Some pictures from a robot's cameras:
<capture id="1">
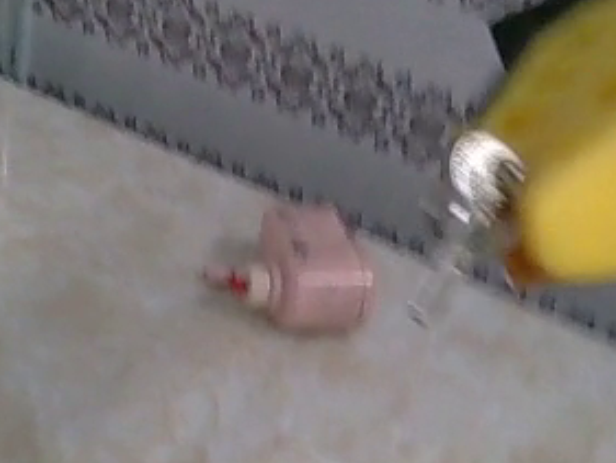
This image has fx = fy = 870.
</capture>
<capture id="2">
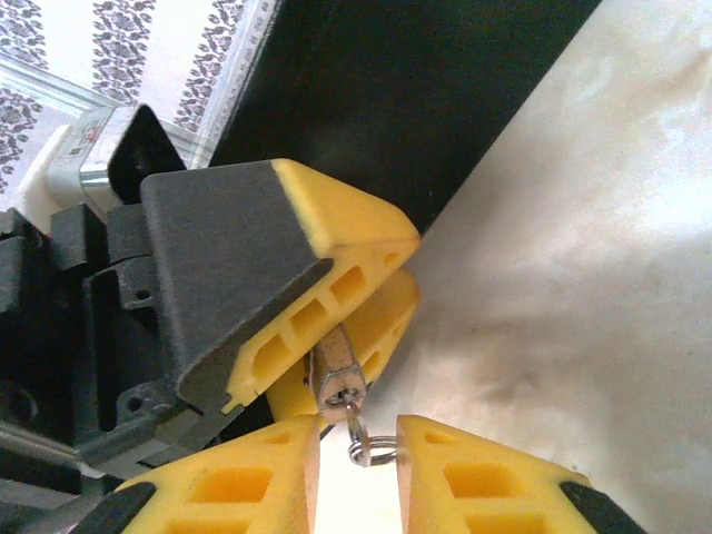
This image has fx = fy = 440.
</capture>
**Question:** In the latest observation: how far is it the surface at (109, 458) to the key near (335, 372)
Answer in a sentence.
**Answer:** The direct distance between the surface at (109, 458) and the key near (335, 372) works out to 4.8 centimeters.

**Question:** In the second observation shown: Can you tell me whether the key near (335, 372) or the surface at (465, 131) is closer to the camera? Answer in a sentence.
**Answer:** Out of the key near (335, 372) and the surface at (465, 131), closest to the camera is the key near (335, 372).

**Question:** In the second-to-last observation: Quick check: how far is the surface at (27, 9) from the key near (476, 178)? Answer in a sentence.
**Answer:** The key near (476, 178) lies at a distance from the surface at (27, 9) of about 77.9 centimeters.

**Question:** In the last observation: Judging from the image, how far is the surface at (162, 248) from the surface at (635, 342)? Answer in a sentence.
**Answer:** The 3D distance between the surface at (162, 248) and the surface at (635, 342) comes to 10.6 centimeters.

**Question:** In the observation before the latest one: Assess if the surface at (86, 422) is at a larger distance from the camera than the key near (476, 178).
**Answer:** yes

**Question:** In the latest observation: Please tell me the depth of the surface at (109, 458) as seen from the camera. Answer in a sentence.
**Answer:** The scene depth at the surface at (109, 458) is 8.2 centimeters.

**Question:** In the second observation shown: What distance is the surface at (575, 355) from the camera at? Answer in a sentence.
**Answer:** The camera sees the surface at (575, 355) at a depth of 10.6 centimeters.

